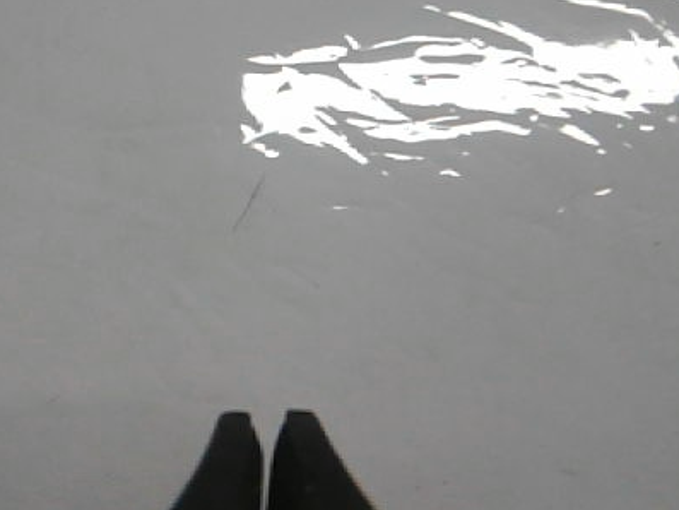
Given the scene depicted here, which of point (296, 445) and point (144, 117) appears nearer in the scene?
point (296, 445)

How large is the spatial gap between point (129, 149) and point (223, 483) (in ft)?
0.46

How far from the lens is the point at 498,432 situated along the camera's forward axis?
0.666 feet

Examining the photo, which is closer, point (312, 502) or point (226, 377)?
point (312, 502)

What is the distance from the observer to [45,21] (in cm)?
22.2

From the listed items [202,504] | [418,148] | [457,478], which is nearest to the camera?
[202,504]

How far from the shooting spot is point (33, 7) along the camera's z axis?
0.22 meters

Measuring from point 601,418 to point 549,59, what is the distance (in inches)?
3.82

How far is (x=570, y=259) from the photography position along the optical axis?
22.0cm

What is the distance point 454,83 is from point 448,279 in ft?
0.18

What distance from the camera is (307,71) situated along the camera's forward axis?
0.23 meters

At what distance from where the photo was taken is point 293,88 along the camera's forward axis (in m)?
0.23

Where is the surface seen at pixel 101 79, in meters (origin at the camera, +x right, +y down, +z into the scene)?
(-0.063, -0.047, 0.219)

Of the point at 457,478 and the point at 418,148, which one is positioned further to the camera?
the point at 418,148

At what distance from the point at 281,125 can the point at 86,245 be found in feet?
0.20

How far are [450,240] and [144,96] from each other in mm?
88

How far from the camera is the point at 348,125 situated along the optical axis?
224mm

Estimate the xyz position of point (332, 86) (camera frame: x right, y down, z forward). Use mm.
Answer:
(-2, -45, 227)

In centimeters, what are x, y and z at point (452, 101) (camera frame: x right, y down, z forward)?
(3.0, -4.1, 23.0)

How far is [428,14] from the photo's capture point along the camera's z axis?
237 mm

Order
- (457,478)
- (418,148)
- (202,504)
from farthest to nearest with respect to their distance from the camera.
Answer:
(418,148)
(457,478)
(202,504)

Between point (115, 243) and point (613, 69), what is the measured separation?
14.3 cm

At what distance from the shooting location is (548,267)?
218 millimetres
